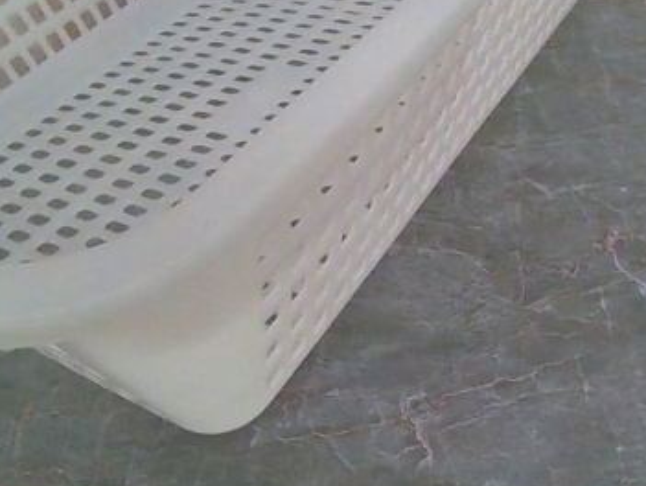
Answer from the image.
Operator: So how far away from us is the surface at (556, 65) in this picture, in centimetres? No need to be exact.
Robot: 30 cm from the camera.
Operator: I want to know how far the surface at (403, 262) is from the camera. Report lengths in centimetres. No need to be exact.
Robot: It's roughly 24 cm from the lens.
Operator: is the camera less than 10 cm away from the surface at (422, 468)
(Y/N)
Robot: N.
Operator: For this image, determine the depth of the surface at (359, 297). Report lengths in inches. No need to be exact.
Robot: That's 9 in.
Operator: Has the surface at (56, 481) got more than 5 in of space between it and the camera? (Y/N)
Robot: Y.
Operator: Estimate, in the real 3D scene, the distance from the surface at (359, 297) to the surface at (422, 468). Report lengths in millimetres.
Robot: It's about 63 mm.
